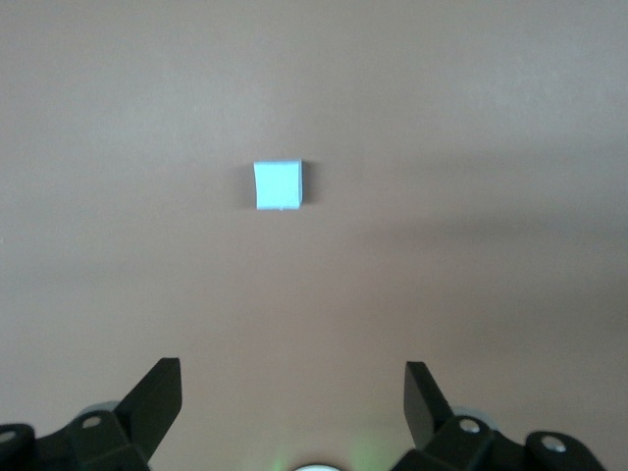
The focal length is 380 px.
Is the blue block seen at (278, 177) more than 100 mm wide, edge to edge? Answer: No
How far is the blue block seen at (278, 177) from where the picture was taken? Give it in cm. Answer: It's 49.6 cm away.
